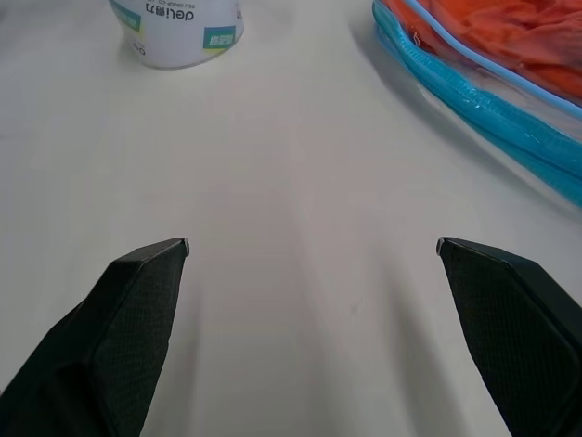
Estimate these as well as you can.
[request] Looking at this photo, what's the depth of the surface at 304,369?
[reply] roughly 13.3 cm
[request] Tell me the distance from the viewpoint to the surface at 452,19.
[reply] roughly 21.9 cm
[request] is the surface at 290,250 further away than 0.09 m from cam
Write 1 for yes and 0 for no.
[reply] 1
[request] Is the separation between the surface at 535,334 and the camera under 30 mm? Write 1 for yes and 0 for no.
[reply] 0
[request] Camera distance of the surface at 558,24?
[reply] roughly 19.0 cm
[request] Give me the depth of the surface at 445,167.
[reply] roughly 18.3 cm
